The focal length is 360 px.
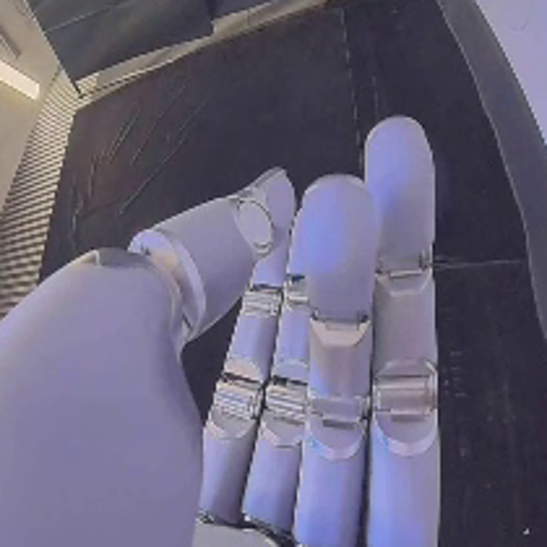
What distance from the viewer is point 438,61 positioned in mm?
931

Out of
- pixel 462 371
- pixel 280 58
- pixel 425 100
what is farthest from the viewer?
pixel 280 58

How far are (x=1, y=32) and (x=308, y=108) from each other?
2.437 metres

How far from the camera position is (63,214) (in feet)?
3.519

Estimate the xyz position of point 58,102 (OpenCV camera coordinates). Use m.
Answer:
(-0.987, -0.697, 1.426)

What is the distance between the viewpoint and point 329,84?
983mm

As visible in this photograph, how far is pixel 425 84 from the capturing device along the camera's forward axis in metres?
0.912

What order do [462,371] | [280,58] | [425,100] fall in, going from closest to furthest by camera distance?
[462,371]
[425,100]
[280,58]

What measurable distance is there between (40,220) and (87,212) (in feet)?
0.818

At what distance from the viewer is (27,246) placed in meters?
1.065

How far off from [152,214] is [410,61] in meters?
0.820

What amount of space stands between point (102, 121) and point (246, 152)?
67.0 centimetres

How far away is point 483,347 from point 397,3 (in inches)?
35.06

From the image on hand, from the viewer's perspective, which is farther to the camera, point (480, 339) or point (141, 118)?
point (141, 118)

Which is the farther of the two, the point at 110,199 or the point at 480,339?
the point at 110,199

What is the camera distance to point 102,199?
104.1 cm

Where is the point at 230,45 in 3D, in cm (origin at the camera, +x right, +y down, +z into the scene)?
(-12.1, -65.3, 118.4)

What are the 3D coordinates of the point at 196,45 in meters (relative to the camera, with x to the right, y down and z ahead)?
(-0.260, -0.716, 1.268)

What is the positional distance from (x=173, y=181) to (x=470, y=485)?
934 mm

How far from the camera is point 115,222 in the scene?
0.982 meters

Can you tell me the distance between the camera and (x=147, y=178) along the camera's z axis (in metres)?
1.021

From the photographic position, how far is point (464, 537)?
552 mm

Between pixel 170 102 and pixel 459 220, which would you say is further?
pixel 170 102
